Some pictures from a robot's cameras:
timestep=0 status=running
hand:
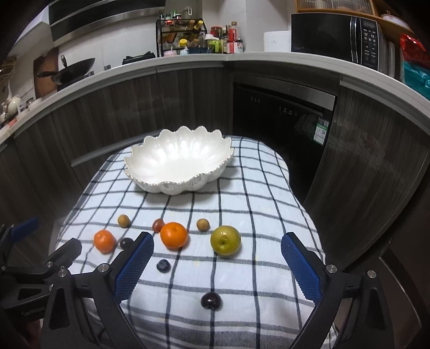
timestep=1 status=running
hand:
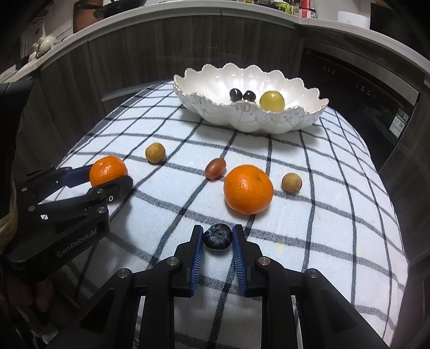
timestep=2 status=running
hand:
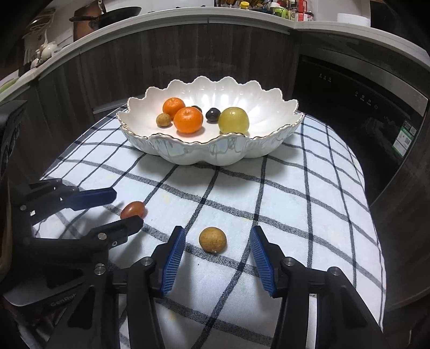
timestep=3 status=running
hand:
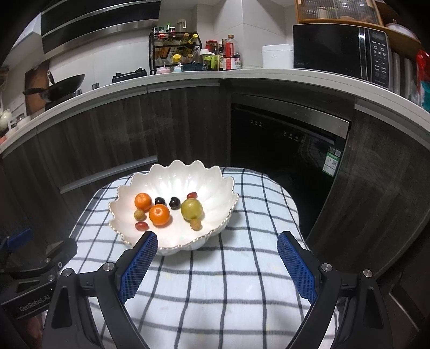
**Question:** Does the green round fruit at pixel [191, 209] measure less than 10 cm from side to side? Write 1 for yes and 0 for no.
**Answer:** 1

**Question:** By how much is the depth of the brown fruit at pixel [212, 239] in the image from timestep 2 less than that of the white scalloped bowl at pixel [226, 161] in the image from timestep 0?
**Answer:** 22.4 cm

